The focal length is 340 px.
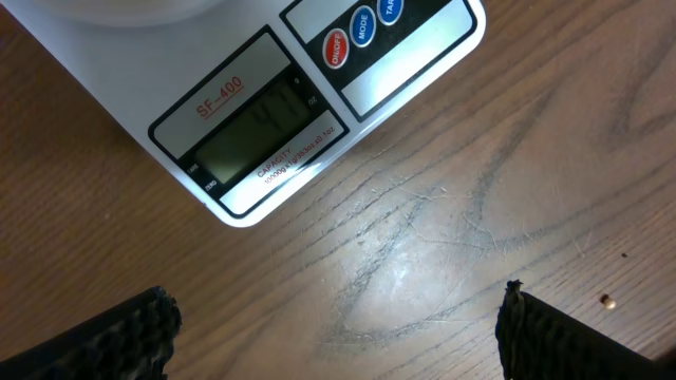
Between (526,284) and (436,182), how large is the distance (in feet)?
0.287

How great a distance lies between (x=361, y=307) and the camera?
0.196m

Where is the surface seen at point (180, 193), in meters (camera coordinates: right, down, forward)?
(-0.080, 0.002, 0.171)

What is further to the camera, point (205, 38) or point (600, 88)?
point (600, 88)

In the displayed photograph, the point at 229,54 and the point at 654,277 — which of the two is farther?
the point at 654,277

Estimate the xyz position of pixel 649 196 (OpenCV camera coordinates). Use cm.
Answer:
(17.8, 0.4, 19.6)

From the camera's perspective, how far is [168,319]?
97 mm

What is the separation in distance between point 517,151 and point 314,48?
4.68 inches

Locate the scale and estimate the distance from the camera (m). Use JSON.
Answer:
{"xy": [117, 74], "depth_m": 0.134}

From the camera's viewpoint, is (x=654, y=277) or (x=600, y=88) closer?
(x=600, y=88)

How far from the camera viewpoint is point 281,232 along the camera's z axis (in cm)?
18.1

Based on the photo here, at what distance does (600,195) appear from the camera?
0.193 m

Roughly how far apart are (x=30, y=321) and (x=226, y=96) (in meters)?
0.163

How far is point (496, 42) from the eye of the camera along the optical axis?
0.549 ft

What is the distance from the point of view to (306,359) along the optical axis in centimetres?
20.1

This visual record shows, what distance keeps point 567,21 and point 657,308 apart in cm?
18.8

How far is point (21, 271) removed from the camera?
173 millimetres

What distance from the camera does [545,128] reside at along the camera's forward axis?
7.11 inches
